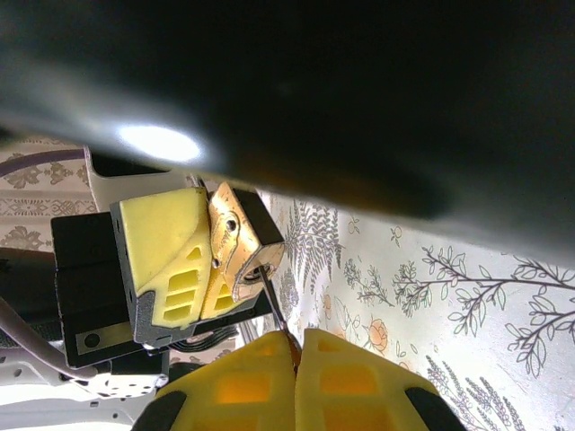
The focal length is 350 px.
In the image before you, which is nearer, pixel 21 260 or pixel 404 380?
pixel 404 380

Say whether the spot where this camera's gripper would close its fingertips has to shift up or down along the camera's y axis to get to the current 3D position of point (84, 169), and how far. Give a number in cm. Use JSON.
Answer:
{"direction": "up", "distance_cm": 12.8}

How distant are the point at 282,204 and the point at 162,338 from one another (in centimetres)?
25.9

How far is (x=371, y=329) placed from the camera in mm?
192

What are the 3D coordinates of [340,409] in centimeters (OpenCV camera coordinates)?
(0.8, 3.3, 5.9)

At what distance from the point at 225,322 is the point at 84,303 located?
6.3cm

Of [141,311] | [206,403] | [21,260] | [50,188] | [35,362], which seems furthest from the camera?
[50,188]

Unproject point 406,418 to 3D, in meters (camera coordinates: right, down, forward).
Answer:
(0.019, 0.033, 0.056)

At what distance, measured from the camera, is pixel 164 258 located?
0.11m

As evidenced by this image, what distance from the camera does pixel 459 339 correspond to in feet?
0.42

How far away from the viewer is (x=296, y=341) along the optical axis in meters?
0.08

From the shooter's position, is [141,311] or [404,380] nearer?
[404,380]

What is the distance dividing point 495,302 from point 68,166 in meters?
0.78

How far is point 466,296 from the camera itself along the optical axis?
4.90 inches

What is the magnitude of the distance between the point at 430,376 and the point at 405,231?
6.2 centimetres

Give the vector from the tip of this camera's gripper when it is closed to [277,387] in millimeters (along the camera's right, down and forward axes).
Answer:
(-4, -3, -28)

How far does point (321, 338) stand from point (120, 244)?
88 millimetres

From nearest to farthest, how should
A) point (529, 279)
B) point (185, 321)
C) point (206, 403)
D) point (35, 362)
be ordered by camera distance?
point (206, 403), point (529, 279), point (185, 321), point (35, 362)

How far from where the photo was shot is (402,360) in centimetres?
16.3

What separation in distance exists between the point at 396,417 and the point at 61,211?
2.615 ft

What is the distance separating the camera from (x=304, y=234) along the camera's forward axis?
1.023 feet

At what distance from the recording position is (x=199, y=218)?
0.11 m

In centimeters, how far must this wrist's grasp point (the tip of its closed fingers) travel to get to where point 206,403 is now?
3.6

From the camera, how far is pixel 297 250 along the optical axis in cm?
33.0

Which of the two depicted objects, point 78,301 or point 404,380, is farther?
point 78,301

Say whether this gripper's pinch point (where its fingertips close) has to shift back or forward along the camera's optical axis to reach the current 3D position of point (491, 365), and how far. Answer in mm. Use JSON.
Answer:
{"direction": "forward", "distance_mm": 20}

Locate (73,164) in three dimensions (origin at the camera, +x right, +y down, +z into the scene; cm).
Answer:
(-43.3, -10.1, 69.3)
